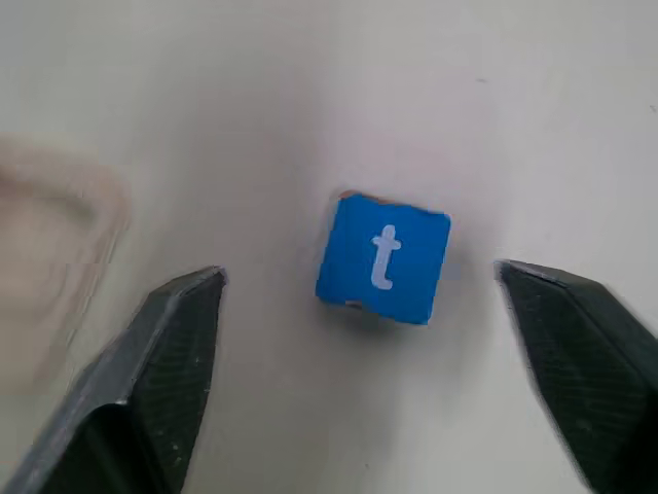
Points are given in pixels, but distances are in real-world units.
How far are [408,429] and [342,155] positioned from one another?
0.256 ft

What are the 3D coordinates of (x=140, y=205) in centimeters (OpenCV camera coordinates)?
(-5.2, -1.2, 11.5)

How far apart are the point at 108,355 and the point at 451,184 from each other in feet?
0.315

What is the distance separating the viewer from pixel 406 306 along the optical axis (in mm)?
102

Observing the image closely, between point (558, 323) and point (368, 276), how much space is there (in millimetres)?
43

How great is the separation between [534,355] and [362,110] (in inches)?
3.24

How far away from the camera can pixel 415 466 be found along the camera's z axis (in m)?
0.104

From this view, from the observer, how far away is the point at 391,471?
0.341 ft

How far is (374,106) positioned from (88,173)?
3.40 inches

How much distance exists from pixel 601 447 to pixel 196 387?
0.070 m

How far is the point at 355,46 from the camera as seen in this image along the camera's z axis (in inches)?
5.07

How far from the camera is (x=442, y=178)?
11.8 cm

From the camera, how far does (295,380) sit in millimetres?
105

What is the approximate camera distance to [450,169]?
0.119 metres

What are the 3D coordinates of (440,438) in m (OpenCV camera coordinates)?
(0.030, 0.050, 0.105)

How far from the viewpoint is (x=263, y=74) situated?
12.8 centimetres

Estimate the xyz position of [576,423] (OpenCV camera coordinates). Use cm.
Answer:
(4.5, 3.1, 7.1)

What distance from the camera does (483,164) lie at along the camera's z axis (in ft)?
0.391
